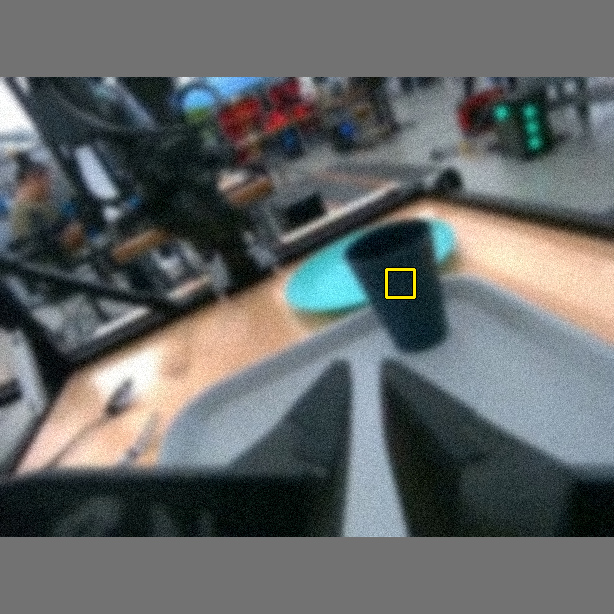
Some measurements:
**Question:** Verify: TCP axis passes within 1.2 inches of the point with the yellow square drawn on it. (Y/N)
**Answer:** N

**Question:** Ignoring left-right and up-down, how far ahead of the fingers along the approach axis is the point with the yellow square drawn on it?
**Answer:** approx. 9.3 inches

